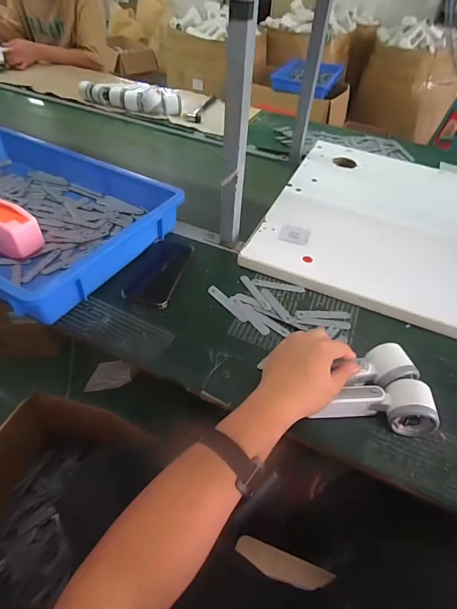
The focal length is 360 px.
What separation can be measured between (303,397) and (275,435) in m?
0.053

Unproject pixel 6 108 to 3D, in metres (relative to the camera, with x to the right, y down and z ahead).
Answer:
(-0.840, -0.742, 1.375)

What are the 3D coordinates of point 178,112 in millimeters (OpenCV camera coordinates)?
(-166, -638, 1207)

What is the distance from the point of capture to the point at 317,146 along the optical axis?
100.9 centimetres

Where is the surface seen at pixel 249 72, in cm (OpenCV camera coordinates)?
(3.1, -33.3, 52.1)

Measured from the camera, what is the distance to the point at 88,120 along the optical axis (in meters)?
1.239

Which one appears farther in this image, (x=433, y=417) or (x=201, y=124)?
(x=201, y=124)

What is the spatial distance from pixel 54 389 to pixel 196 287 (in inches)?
36.82

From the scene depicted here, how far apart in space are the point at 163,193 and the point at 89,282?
265 millimetres

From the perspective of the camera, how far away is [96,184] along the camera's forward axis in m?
0.838

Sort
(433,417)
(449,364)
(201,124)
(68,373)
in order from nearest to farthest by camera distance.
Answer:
(433,417) → (449,364) → (201,124) → (68,373)

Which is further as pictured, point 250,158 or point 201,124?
point 201,124

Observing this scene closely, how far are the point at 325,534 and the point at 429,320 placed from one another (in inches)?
17.13

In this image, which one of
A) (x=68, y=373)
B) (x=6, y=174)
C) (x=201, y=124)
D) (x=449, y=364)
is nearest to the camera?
(x=449, y=364)

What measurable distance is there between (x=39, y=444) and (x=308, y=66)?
1105 mm

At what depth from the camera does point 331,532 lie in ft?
2.194

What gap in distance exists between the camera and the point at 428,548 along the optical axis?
526 millimetres

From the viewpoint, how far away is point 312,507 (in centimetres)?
70.7

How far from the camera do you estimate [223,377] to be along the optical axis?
52.3cm

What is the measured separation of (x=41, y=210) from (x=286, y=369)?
64.1 cm

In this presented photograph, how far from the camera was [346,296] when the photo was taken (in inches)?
25.19

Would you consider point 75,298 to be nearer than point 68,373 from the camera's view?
Yes

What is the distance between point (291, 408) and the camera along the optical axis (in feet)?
1.335
